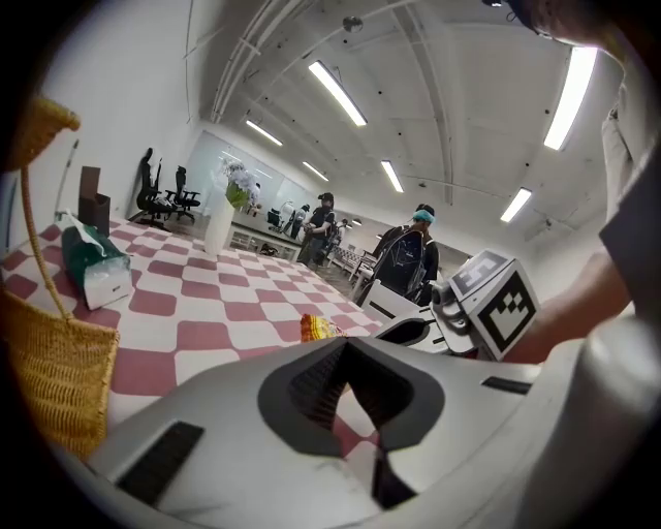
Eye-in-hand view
### How far away does the point at x=272, y=149 sit from the point where this was shot?
Options: 18.5 ft | 13.2 ft | 36.5 ft | 26.0 ft
13.2 ft

### Work out how far the point at x=479, y=189 is from the point at x=382, y=118.
Options: 8.6 ft | 5.7 ft
8.6 ft

### what depth is the point at x=360, y=188 at
Options: 16.9 ft | 9.4 ft
16.9 ft

### what depth is the point at x=200, y=207 at
Options: 6.4 ft | 10.9 ft
10.9 ft

### Which is further into the scene, the point at x=272, y=185 or the point at x=264, y=323?
Options: the point at x=272, y=185 | the point at x=264, y=323
the point at x=272, y=185

### Estimate the distance from the camera to the point at x=479, y=189.
Options: 4.2 ft | 18.3 ft | 8.8 ft | 38.0 ft
8.8 ft

### How far does the point at x=382, y=118 lie from the point of view of this shot?
Options: 7.8 ft | 11.1 ft | 15.7 ft
7.8 ft

